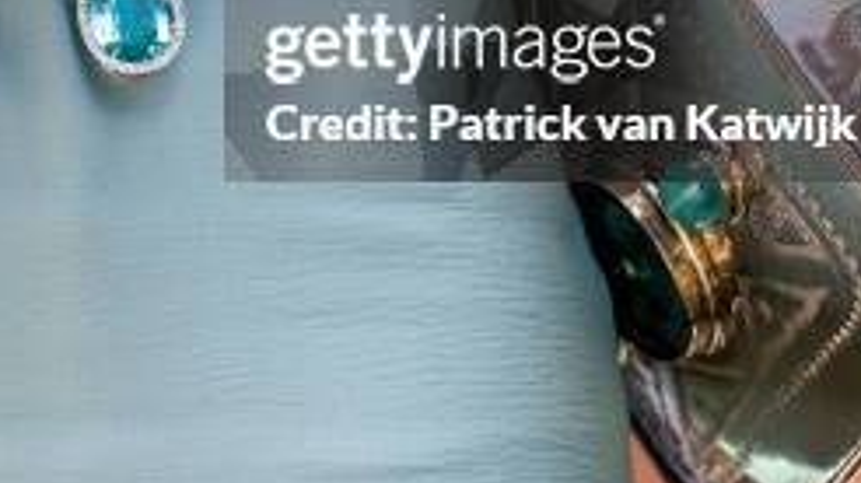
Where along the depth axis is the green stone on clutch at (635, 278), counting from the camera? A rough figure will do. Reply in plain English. The depth is 95 cm.
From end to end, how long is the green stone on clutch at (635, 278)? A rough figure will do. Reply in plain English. About 4 cm.
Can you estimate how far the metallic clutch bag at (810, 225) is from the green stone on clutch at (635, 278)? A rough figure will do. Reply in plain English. Looks like 6 cm.
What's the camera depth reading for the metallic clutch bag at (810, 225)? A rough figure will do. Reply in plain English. Maybe 91 cm.
